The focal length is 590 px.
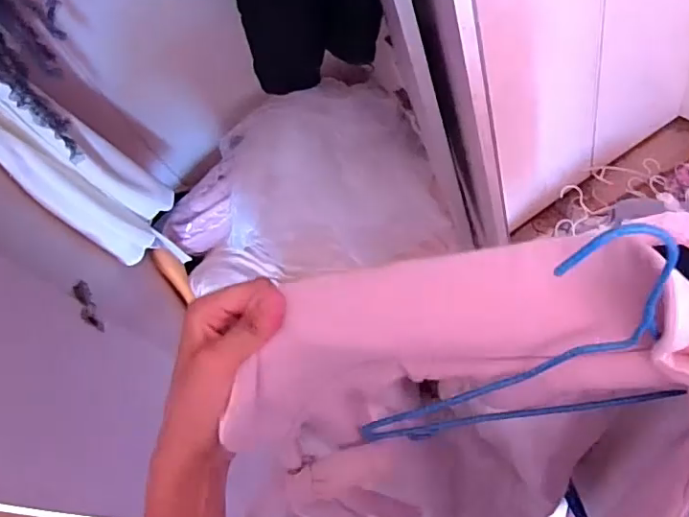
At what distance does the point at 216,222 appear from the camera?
5.133 ft

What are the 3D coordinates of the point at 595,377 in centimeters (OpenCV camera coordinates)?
(16.0, 7.6, 34.9)

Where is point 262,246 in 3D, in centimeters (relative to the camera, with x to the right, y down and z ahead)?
(-22.4, -3.4, 159.6)

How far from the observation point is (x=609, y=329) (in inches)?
13.46

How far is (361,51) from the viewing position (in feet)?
3.357

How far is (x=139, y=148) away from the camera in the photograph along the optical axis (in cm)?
146.8

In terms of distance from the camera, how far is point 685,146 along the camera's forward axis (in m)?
1.806

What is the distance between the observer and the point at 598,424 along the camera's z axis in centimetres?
49.8

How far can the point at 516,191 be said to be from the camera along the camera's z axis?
149.0 centimetres

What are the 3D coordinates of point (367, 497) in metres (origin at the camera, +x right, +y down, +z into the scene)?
(0.012, 0.191, 0.452)

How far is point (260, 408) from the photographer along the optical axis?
0.359 metres

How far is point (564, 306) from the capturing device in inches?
13.27
